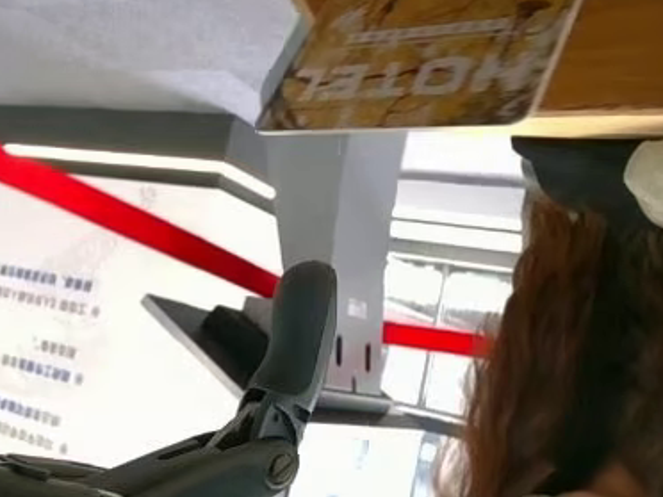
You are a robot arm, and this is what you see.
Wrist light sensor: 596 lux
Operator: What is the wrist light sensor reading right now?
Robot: 596 lux
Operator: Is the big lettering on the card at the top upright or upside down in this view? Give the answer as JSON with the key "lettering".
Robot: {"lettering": "upside down"}
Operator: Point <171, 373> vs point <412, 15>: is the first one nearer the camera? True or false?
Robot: False
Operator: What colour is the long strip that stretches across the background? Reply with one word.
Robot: Red
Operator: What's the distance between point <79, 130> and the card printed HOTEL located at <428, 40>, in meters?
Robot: Approximately 3.097 meters
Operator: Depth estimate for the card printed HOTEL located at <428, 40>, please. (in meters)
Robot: Approximately 0.132 meters
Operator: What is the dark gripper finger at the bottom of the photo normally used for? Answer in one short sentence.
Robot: It is used for grasping and holding objects.
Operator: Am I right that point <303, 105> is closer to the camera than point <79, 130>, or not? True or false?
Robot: True
